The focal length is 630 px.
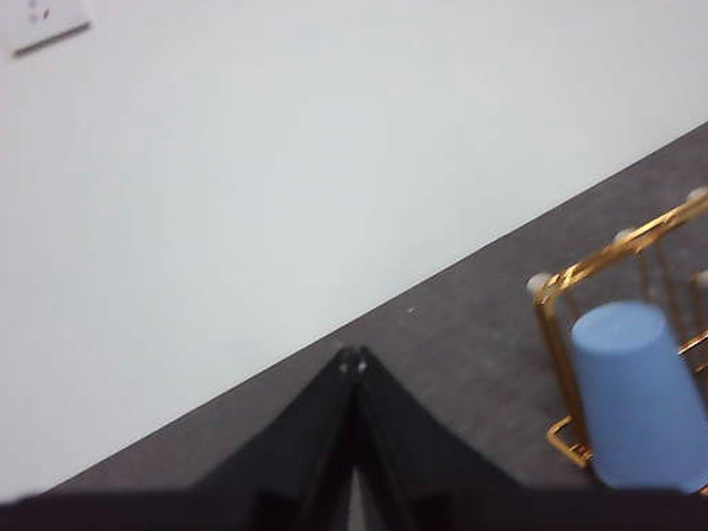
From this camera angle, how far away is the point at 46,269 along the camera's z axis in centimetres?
72.1

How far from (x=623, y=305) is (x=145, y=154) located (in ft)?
1.76

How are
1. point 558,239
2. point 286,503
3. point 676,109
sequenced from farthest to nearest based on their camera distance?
point 676,109, point 558,239, point 286,503

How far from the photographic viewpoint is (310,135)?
782 mm

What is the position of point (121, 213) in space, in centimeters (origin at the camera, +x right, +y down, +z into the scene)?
(-26.8, -6.0, 73.1)

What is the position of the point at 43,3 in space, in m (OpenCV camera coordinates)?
(-0.317, -0.268, 0.641)

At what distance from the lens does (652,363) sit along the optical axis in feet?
1.27

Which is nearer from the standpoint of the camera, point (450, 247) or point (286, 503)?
point (286, 503)

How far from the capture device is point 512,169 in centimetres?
89.9

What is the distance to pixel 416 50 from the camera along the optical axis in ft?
2.62

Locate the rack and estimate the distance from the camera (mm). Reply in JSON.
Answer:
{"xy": [657, 233], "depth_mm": 470}

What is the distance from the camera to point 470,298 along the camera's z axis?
0.81 metres

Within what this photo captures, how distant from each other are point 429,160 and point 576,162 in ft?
0.78

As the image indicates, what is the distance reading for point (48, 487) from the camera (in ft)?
2.61

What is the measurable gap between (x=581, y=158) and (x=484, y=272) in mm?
242

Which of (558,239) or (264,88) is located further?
(558,239)

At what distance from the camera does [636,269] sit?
2.405ft

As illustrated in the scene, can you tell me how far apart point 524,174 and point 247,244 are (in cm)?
41.0
